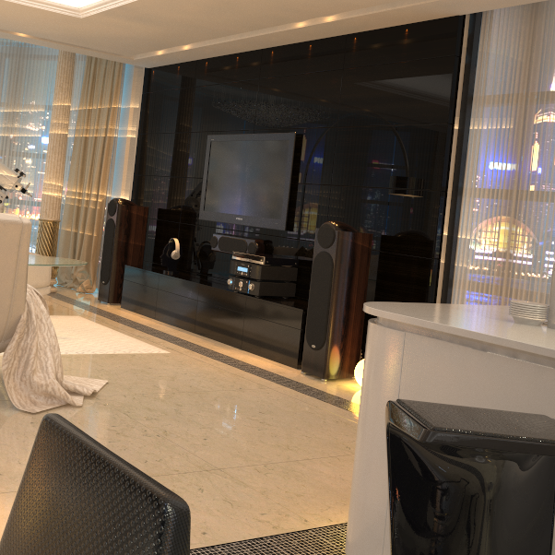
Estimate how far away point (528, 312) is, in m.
2.382
